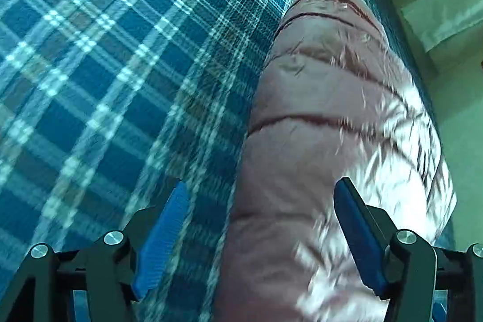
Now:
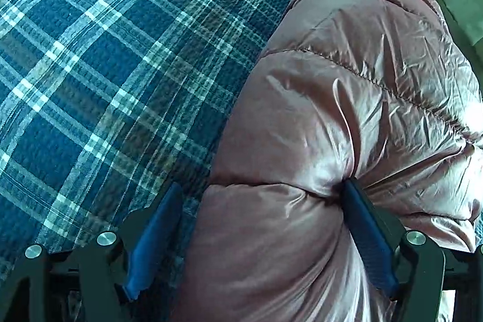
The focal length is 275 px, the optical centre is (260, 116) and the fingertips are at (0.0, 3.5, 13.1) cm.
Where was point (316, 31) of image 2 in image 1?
[303, 43]
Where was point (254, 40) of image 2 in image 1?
[255, 50]
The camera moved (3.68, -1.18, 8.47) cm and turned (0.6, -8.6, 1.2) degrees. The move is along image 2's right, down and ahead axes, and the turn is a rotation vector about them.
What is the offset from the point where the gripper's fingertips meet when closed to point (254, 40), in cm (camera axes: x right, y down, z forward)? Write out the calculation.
Same point in image 1: (255, 50)
Lens distortion: small
With the camera's turn undone = (255, 50) rotated by (-0.6, 8.6, -1.2) degrees = (295, 52)
Parallax in x = 295 - 254 = 41 px
Pixels from centre = 295 - 260 = 35 px
Depth = (focal length * move right - pixels from centre * move ahead) / parallax = (275 * 3.68 - 35 * 8.47) / 41 = (1012 - 296.45) / 41 = 715.55 / 41 = 17.5 cm
Right of the camera = (x - centre x) * depth / focal length = (254 - 260) * 17.5 / 275 = -0.4 cm
Down from the camera = (y - centre y) * depth / focal length = (40 - 116) * 17.5 / 275 = -4.8 cm
Offset = (right, down, depth) - fingertips = (-0.4, -4.8, 17.5) - (0.0, 3.5, 13.1) = (-0.4, -8.3, 4.4) cm
Between the fingers? no
